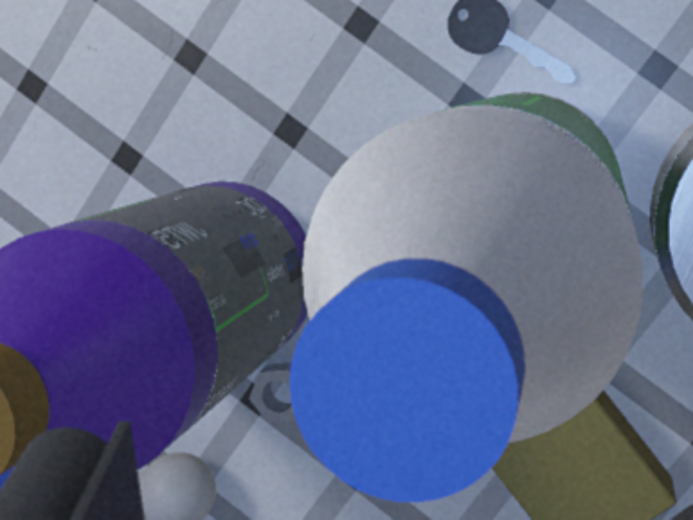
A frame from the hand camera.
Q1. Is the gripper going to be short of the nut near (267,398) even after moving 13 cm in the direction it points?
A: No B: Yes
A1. B

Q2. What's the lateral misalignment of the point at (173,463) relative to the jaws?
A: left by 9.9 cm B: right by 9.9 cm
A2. A

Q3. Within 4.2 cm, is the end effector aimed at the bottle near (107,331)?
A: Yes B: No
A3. B

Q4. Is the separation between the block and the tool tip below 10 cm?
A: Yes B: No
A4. B

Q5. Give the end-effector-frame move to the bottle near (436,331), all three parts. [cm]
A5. left by 0.8 cm, up by 0.3 cm and forward by 2.9 cm

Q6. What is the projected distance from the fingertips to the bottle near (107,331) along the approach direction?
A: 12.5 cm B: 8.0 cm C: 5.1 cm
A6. A

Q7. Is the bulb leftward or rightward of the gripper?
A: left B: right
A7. A

